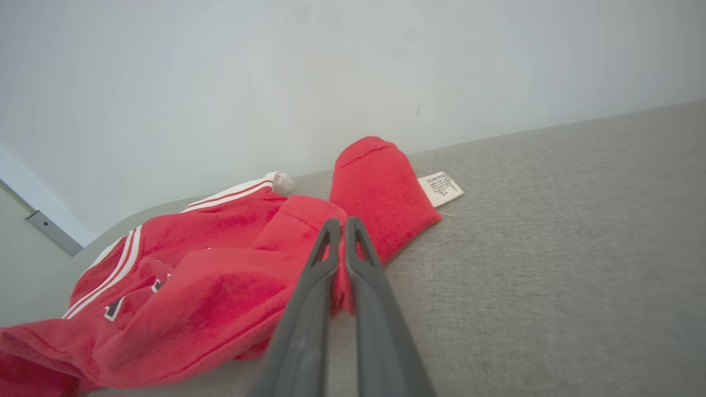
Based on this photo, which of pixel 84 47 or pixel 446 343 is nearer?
pixel 446 343

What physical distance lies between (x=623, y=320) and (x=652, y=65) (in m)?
0.364

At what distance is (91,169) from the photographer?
2.176ft

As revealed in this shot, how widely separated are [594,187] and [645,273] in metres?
0.071

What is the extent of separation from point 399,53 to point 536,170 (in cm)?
25.1

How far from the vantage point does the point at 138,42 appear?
43.7cm

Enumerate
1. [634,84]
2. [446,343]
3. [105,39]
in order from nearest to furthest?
[446,343] → [634,84] → [105,39]

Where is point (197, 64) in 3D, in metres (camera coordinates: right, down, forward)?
(-0.255, -0.257, 0.435)

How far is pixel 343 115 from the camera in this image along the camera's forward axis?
423 mm

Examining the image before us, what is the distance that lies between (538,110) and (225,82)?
18.40 inches

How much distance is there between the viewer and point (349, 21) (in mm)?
348

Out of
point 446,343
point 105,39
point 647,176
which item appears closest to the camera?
point 446,343

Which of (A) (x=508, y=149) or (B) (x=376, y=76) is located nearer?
(A) (x=508, y=149)

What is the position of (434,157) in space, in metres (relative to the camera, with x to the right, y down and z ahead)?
(0.088, -0.070, 0.295)

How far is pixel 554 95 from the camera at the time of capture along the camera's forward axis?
33.2 cm

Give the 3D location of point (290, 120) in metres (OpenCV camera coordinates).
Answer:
(-0.105, -0.168, 0.451)

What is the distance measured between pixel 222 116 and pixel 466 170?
1.431 feet

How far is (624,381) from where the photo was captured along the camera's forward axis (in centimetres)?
9.0

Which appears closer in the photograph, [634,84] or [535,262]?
[535,262]

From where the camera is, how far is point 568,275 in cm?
12.6

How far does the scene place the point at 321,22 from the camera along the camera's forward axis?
357mm

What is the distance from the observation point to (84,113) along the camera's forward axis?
55.8 cm

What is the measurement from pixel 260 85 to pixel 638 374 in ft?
1.642
